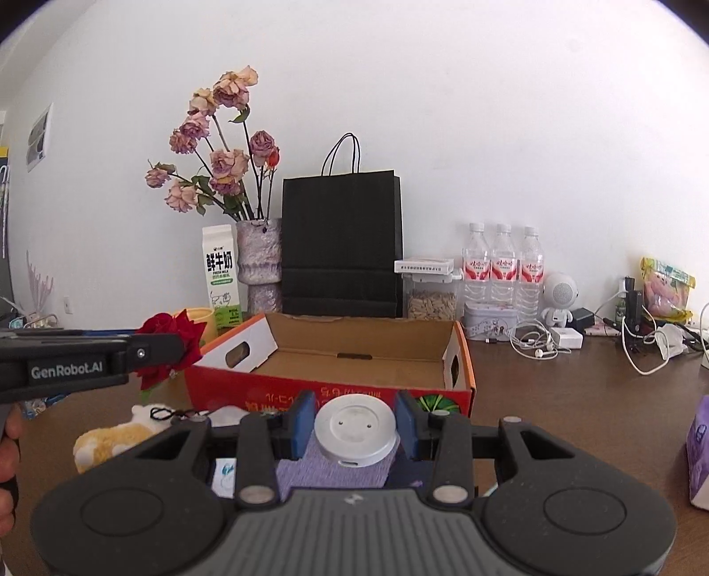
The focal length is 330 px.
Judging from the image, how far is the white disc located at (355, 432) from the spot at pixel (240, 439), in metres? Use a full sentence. Taking depth into account, the white disc located at (355, 432) and the spot at pixel (240, 439) are 0.055 m apart.
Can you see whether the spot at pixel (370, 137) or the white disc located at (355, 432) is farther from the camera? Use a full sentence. For the spot at pixel (370, 137) versus the white disc located at (355, 432), the deeper object is the spot at pixel (370, 137).
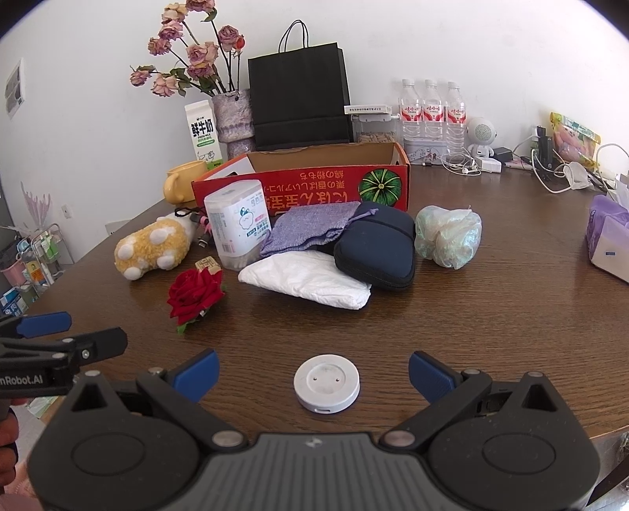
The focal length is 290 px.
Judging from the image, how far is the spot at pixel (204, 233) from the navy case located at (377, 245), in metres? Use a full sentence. Taking depth into account, the spot at pixel (204, 233) and the navy case located at (377, 245) are 0.232 m apart.
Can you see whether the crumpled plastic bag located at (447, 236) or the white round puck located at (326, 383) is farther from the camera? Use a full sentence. For the crumpled plastic bag located at (447, 236) versus the white round puck located at (326, 383), the deeper object is the crumpled plastic bag.
